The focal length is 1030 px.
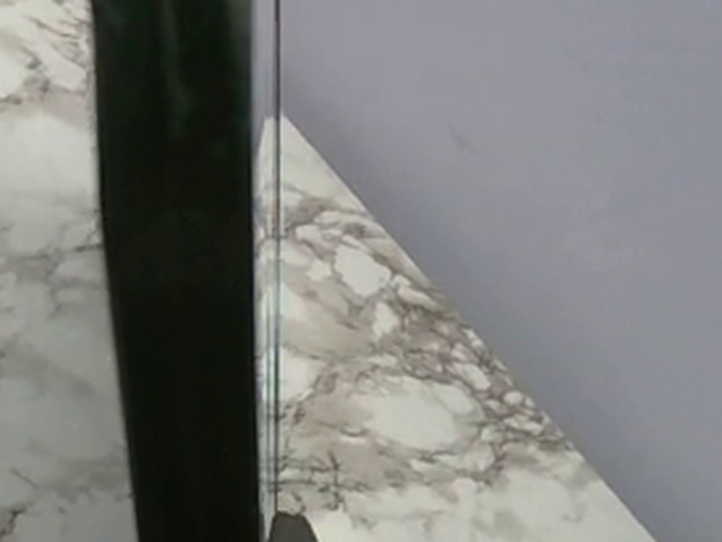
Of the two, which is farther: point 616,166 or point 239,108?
point 616,166

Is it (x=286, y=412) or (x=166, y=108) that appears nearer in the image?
(x=166, y=108)

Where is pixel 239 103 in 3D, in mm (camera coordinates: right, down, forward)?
(-5, -7, 45)

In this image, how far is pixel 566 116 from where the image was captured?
683 mm

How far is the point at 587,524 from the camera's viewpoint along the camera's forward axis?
1.951ft

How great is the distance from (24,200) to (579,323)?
37.4cm

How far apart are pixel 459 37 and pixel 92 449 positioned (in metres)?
0.43

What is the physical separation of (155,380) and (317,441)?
443mm

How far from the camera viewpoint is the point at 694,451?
65.6 cm

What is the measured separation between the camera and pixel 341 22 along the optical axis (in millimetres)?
758

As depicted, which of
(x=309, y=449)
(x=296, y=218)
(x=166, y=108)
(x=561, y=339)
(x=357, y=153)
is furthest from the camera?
(x=357, y=153)

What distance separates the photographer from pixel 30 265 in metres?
0.44

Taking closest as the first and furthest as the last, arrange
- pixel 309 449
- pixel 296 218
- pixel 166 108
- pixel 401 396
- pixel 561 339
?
pixel 166 108, pixel 309 449, pixel 401 396, pixel 296 218, pixel 561 339

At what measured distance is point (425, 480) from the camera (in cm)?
52.0

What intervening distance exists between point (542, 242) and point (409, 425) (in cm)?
20.2

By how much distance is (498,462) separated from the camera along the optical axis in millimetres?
583

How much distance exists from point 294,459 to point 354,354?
11.4 cm

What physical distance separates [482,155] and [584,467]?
21.9cm

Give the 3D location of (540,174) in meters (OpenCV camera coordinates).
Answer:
(0.116, -0.061, 0.694)

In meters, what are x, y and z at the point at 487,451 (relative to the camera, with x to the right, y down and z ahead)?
(0.072, 0.103, 0.582)

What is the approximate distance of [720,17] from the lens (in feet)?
2.08

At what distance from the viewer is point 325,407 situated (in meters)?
0.51

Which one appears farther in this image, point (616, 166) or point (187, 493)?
point (616, 166)
